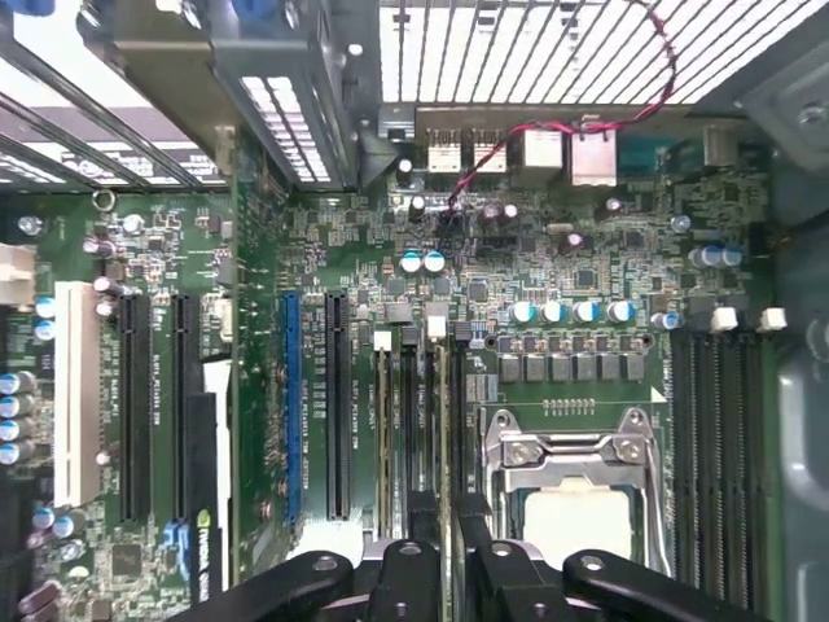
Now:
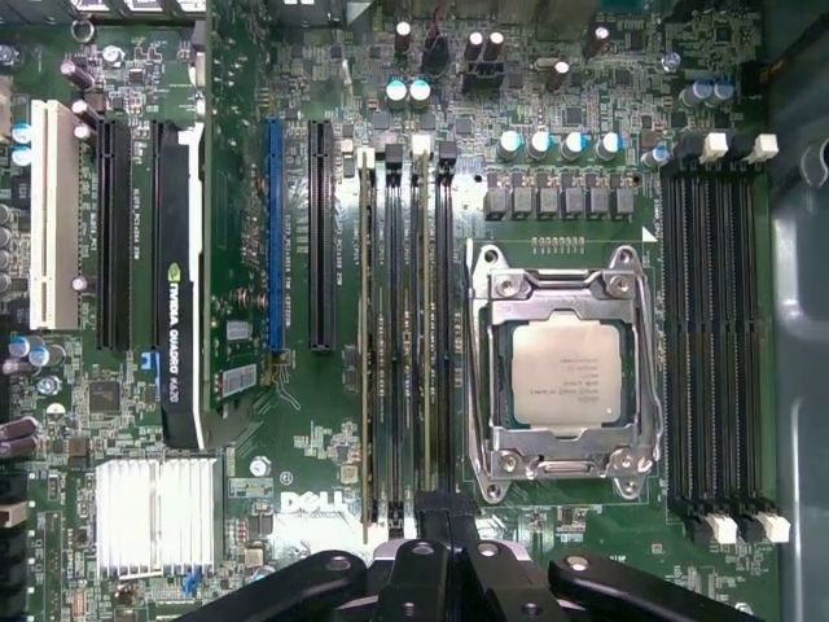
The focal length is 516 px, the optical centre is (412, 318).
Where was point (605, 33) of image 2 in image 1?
[616, 204]
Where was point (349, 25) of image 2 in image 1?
[364, 188]
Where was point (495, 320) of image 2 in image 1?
[508, 488]
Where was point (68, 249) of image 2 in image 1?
[90, 421]
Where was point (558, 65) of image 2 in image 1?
[571, 236]
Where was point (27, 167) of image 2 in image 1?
[51, 341]
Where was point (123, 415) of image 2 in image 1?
[145, 577]
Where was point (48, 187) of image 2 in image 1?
[72, 365]
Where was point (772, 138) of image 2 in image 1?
[779, 312]
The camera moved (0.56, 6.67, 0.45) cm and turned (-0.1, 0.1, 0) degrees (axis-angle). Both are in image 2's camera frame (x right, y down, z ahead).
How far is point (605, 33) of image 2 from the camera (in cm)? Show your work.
In image 1: (616, 204)
Lens distortion: small
With the camera's turn undone = (616, 204) rotated by (0.1, -0.1, 0) degrees = (615, 203)
Disparity in y = 203 - 33 = 170 px
Pixels from centre = 203 - 318 = -115 px
Depth = (focal length * move down - pixels from centre * move ahead) / disparity = (516 * 6.67 - (-115) * 0.45) / 170 = (3441.72 - (-51.75)) / 170 = 3493.47 / 170 = 20.5 cm
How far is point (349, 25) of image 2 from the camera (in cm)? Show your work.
In image 1: (364, 188)
Lens distortion: small
With the camera's turn undone = (364, 188) rotated by (0.1, -0.1, 0) degrees = (363, 187)
Disparity in y = 187 - 25 = 162 px
Pixels from centre = 187 - 318 = -131 px
Depth = (focal length * move down - pixels from centre * move ahead) / disparity = (516 * 6.67 - (-131) * 0.45) / 162 = (3441.72 - (-58.95)) / 162 = 3500.67 / 162 = 21.6 cm
